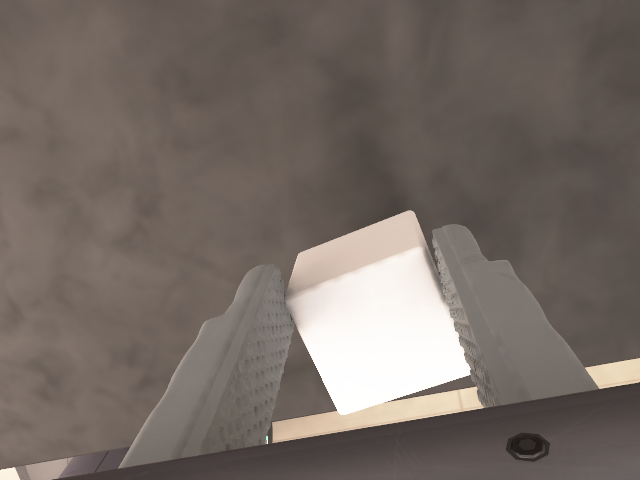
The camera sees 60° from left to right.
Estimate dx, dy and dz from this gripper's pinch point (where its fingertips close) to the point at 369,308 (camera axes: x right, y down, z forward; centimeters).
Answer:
(0.3, 0.9, -0.4)

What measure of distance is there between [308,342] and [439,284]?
0.048 metres

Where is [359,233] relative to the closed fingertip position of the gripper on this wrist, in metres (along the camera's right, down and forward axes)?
(0.002, -0.015, 0.027)

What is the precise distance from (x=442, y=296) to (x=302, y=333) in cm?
4.8

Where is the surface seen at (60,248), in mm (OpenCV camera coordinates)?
(-132, 4, 281)

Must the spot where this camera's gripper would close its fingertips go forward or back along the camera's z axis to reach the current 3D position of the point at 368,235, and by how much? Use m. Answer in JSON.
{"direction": "forward", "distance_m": 0.020}

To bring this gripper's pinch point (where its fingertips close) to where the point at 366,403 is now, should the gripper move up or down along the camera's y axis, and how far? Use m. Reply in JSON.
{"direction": "down", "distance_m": 0.044}

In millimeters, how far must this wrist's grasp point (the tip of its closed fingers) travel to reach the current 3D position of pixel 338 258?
14

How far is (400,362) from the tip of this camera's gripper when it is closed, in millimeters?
32

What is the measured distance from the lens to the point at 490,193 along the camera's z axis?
0.257m

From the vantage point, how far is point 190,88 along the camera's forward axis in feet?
0.825

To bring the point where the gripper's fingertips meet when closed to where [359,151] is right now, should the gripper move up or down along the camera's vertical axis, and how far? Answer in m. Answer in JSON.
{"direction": "up", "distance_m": 0.054}

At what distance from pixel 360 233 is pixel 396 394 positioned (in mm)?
61

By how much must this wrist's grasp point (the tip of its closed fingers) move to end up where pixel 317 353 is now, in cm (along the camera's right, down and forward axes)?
(-1.4, 2.6, 0.2)

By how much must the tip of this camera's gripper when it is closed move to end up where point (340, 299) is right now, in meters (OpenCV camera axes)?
(-0.007, 0.007, -0.005)

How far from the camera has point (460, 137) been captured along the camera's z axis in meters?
0.250

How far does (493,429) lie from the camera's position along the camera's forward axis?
67 mm

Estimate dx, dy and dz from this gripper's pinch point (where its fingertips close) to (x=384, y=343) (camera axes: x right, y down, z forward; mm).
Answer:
(8, 22, -1)

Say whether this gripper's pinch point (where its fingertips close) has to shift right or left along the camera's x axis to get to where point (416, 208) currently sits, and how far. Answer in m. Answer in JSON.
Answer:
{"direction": "right", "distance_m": 0.032}

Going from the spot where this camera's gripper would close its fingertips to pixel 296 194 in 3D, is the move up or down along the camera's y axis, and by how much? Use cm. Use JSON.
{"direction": "up", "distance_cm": 3.5}
